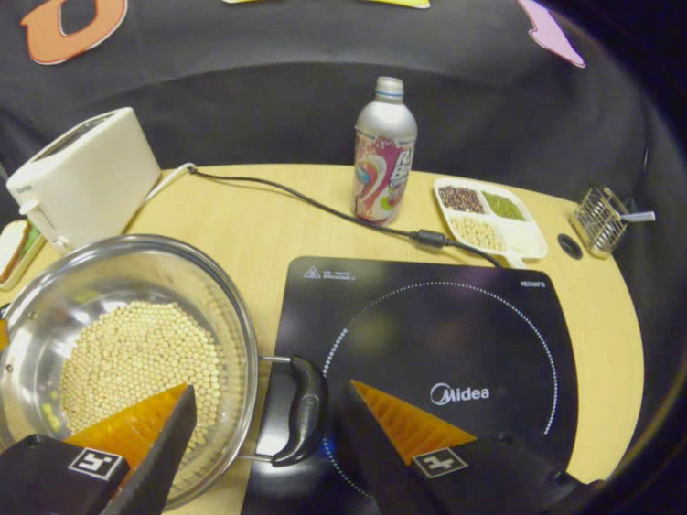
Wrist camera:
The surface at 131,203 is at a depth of 32.7 centimeters.
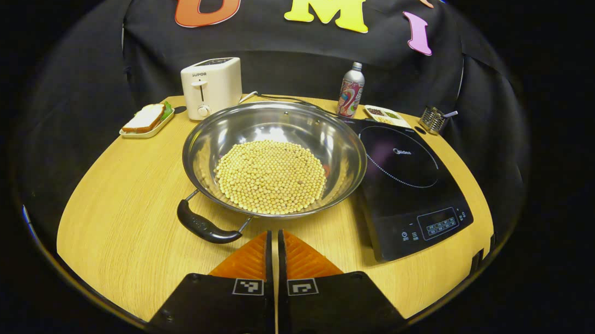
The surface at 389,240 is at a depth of 16.8 centimeters.
